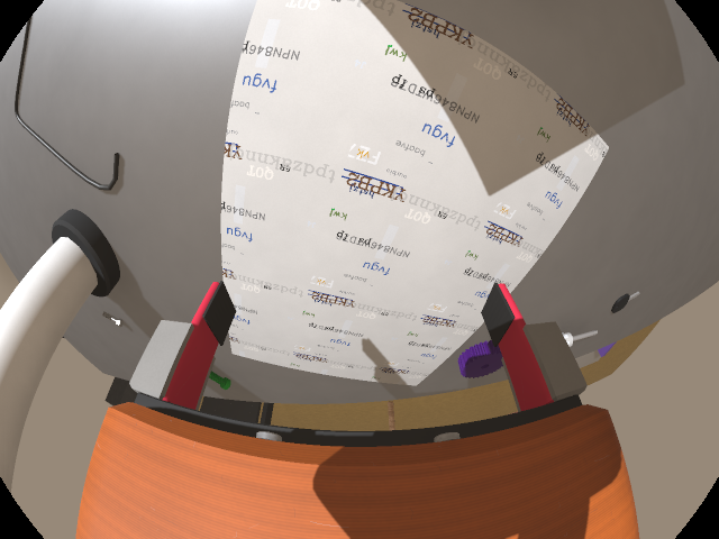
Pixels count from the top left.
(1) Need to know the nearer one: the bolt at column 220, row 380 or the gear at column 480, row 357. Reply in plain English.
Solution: The gear, it seems.
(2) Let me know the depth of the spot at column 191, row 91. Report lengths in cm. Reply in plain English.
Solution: 9 cm from the camera.
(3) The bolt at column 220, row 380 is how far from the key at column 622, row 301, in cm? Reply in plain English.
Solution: Looks like 50 cm.
